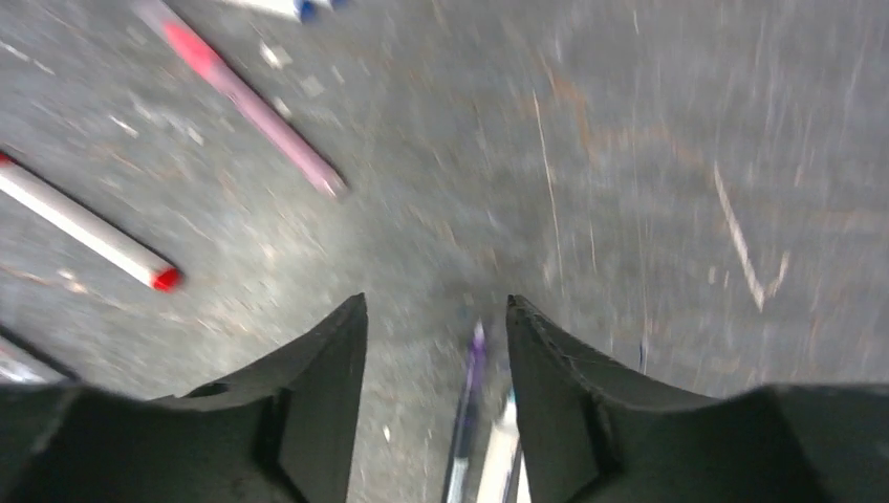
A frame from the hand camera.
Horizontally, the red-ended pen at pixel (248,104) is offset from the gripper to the left.
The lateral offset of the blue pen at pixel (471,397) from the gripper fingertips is 15 millimeters to the right.
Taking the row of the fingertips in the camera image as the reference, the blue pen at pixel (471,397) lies below it.
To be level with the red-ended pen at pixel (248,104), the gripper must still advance 102 millimeters.
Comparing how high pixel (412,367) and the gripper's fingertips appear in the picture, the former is lower.
